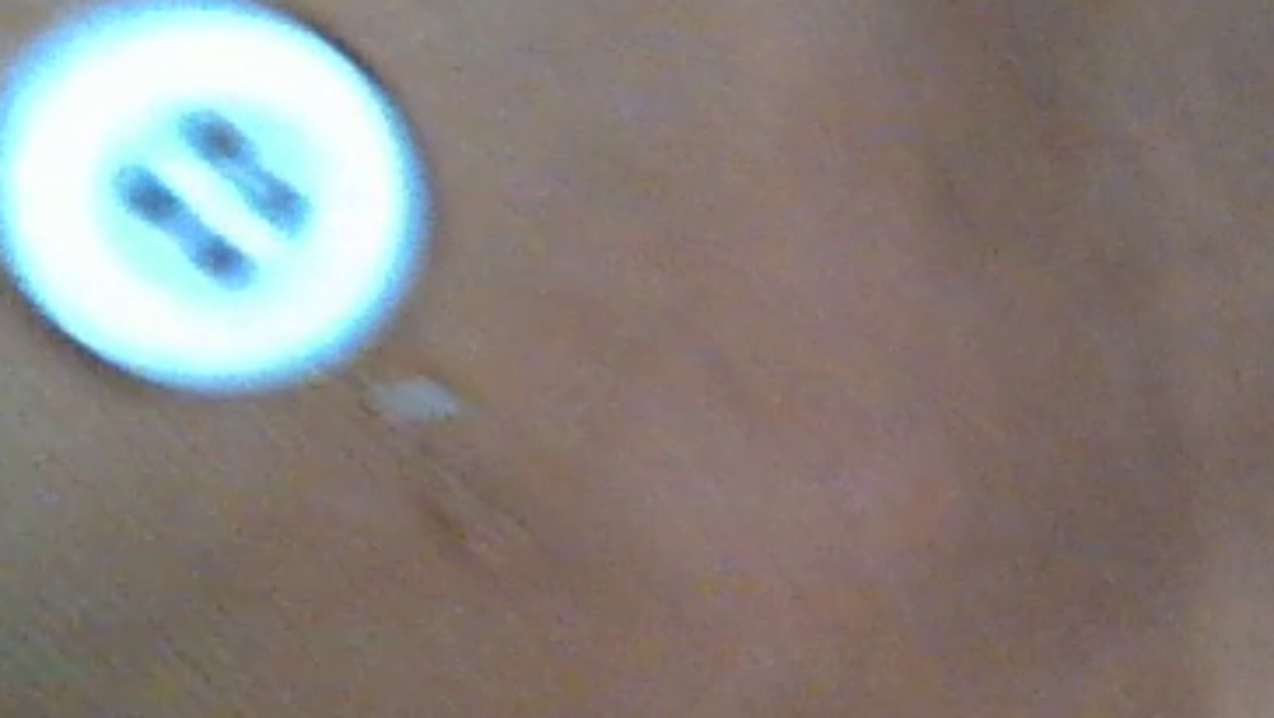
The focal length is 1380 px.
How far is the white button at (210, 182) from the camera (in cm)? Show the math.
Real size ≈ 2.1 cm
Edges: (64, 329), (339, 54)
Apparent size = √((339 - 64)² + (329 - 54)²) = 389 px
Depth = focal length × real size / apparent size = 1380 × 2.1 / 389 = 7.4 cm
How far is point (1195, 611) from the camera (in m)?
0.104
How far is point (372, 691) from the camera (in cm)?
8.3
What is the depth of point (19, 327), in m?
0.072
